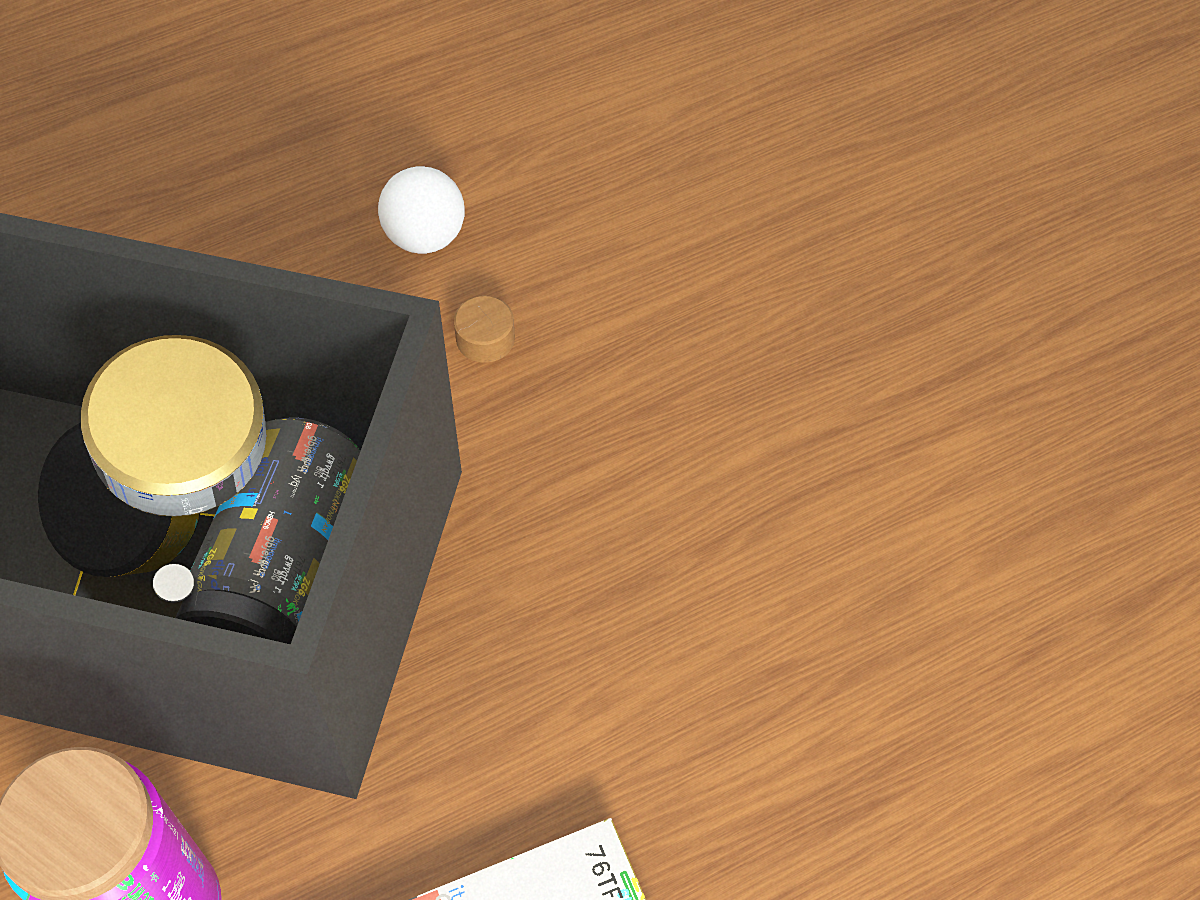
Operator: Which sits in front relative to the camera, the can near <174, 425> or the cylinder near <484, 329>?
Robot: the can
Operator: How far away does the jar near <96, 834> sit from the point where this was shot, in millimeters?
Robot: approx. 657 mm
Operator: Checking: how far is point <510, 349> from my camera right now, in millimeters?
Robot: approx. 960 mm
Operator: Depth of point <315, 563> from the viewer, in millimeters?
Robot: approx. 769 mm
Operator: Need to know the nearer one: point <807, 573> or point <208, 874>.
Robot: point <208, 874>
